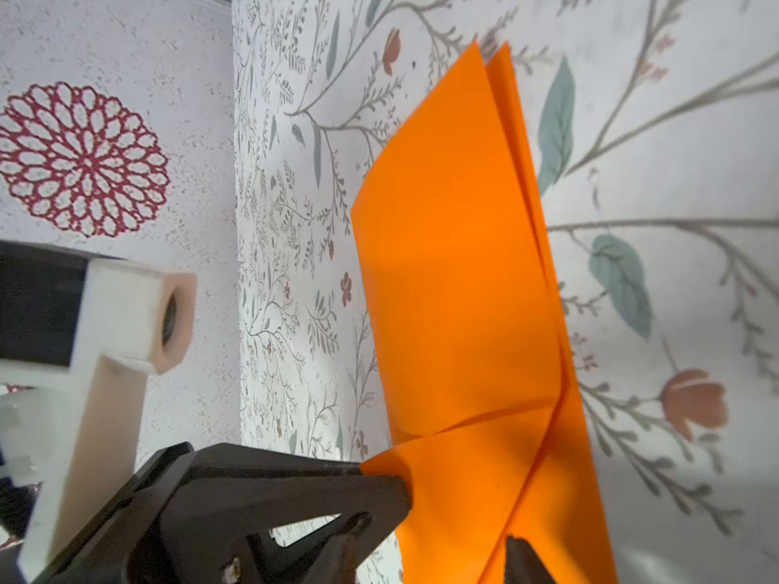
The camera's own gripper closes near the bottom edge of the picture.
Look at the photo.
the thin bright orange paper sheet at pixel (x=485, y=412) alignment move from the gripper axis (inches):
0.7 right, 0.6 up
the thin bright orange paper sheet observed depth (inches):
4.7
